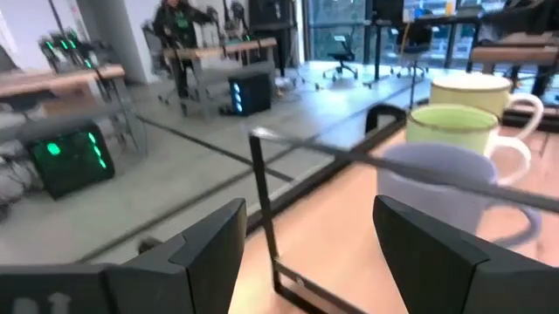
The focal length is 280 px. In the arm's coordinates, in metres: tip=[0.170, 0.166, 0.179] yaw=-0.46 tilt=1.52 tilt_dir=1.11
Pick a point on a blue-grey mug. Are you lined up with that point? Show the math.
Blue-grey mug: pixel (452, 205)
Spot straight below the gripper: below the picture
Offset right in the picture ≈ 0.101 m
Offset up in the picture ≈ 0.070 m
Picture right, in the arm's axes = (cos(yaw), sin(yaw)) = (cos(-0.46), sin(-0.46)) = (0.896, -0.444)
Picture up, in the arm's axes = (-sin(yaw), cos(yaw)) = (0.444, 0.896)
Move = offset right · picture right + offset up · picture up = 0.101 · (0.896, -0.444) + 0.070 · (0.444, 0.896) = (0.122, 0.018) m
New position = tip + move = (0.170, 0.166) + (0.122, 0.018) = (0.292, 0.184) m
Length of the move = √(0.122² + 0.018²) = 0.123 m
Lined up (within 0.02 m)? 0.123 ≥ 0.02, so no
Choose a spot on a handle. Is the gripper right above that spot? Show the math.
Handle: pixel (525, 97)
Spot straight below the gripper: below the picture
Offset right in the picture ≈ 0.278 m
Offset up in the picture ≈ 0.245 m
Picture right, in the arm's axes = (cos(yaw), sin(yaw)) = (cos(-0.46), sin(-0.46)) = (0.896, -0.444)
Picture up, in the arm's axes = (-sin(yaw), cos(yaw)) = (0.444, 0.896)
Move = offset right · picture right + offset up · picture up = 0.278 · (0.896, -0.444) + 0.245 · (0.444, 0.896) = (0.358, 0.096) m
New position = tip + move = (0.170, 0.166) + (0.358, 0.096) = (0.528, 0.262) m
Length of the move = √(0.358² + 0.096²) = 0.371 m
Lined up (within 0.02 m)? 0.371 ≥ 0.02, so no
